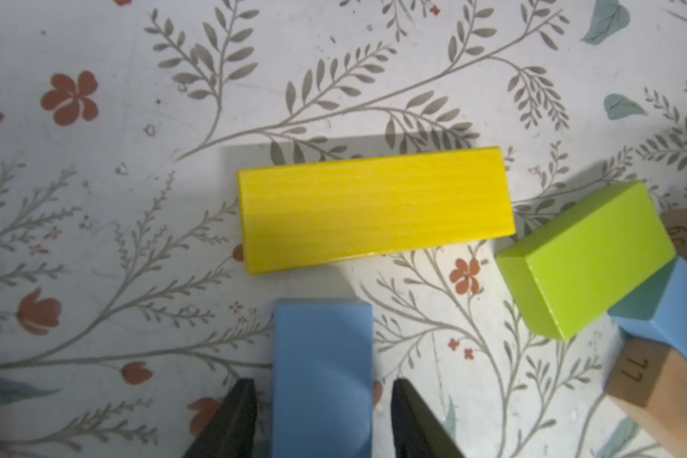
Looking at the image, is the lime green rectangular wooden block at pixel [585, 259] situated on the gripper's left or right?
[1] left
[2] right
2

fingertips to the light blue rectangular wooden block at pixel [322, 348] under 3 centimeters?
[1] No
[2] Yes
2

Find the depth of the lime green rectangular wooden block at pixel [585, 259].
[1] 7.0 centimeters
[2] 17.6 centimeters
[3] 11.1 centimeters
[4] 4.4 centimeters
3

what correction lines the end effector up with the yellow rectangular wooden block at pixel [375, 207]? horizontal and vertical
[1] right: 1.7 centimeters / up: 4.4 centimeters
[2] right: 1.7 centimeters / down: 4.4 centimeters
1

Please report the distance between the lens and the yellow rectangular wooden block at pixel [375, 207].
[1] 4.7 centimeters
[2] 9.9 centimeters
2

